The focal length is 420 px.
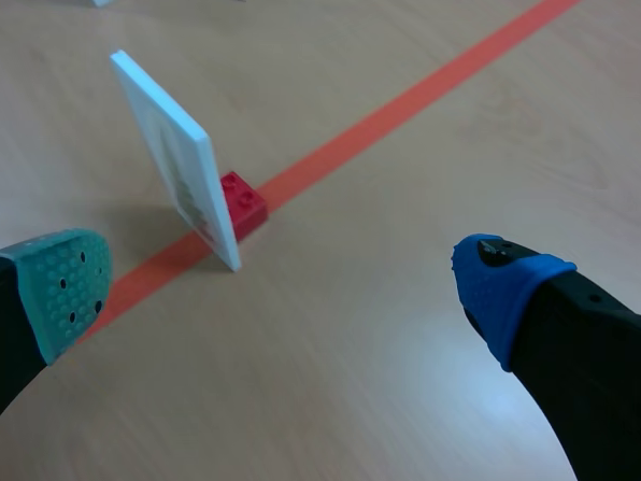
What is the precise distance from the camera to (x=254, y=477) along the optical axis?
202 mm

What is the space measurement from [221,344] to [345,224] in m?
0.101

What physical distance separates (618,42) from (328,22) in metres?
0.229

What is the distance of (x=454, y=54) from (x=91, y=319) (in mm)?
313

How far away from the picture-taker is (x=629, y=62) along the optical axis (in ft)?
1.032

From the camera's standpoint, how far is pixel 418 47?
0.323 m

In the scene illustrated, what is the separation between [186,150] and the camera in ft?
0.539

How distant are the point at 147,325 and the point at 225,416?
0.067m

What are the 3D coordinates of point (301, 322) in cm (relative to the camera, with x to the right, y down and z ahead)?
(-1.0, 4.5, 23.4)

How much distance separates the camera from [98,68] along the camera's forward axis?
0.318 meters

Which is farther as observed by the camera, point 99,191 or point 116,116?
point 116,116

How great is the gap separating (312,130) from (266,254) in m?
0.096

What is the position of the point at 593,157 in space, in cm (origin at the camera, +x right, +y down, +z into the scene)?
(18.3, -5.6, 27.8)

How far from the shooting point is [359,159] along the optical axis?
0.280 meters

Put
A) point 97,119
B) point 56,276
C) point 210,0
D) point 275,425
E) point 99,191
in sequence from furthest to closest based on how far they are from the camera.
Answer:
1. point 210,0
2. point 97,119
3. point 99,191
4. point 275,425
5. point 56,276

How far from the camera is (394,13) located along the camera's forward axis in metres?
0.340

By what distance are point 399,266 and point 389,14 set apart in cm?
22.0

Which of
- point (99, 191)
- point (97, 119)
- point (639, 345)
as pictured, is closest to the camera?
point (639, 345)

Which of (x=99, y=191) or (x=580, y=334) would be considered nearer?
(x=580, y=334)

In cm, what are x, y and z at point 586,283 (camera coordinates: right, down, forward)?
(5.0, 0.8, 7.9)

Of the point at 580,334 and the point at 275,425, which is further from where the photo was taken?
the point at 275,425

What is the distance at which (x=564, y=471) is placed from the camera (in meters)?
0.202

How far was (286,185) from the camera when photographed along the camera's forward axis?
0.271 meters
